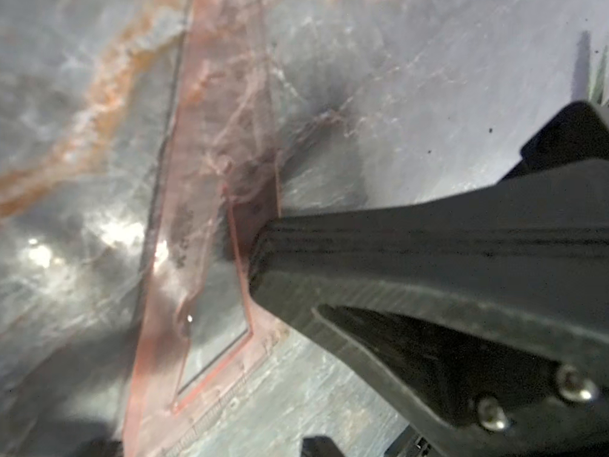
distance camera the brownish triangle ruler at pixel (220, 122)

3.1 in

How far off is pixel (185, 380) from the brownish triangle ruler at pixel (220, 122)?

2.5 in

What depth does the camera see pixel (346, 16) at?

3.9 in

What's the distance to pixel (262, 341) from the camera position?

5.0 in

